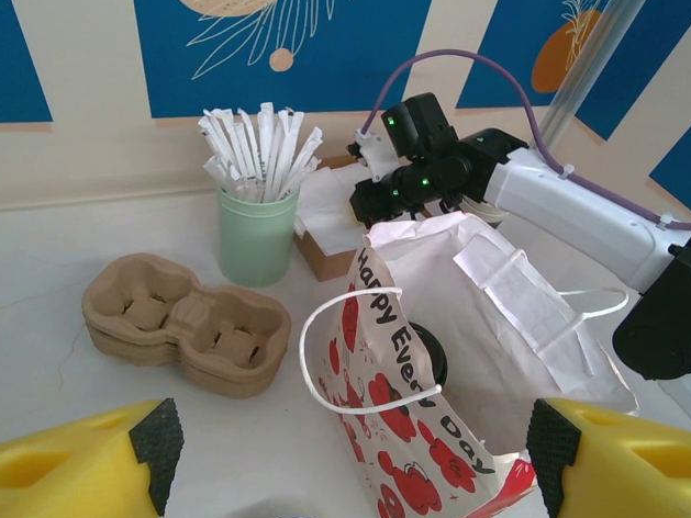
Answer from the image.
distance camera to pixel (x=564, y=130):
0.94 meters
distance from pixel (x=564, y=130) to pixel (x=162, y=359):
0.92 meters
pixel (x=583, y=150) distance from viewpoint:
0.91 meters
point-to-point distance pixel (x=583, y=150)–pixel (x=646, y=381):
0.50 meters
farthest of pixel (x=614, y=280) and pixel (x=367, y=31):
Pixel (x=614, y=280)
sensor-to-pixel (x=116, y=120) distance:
0.61 meters
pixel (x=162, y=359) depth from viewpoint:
0.46 meters
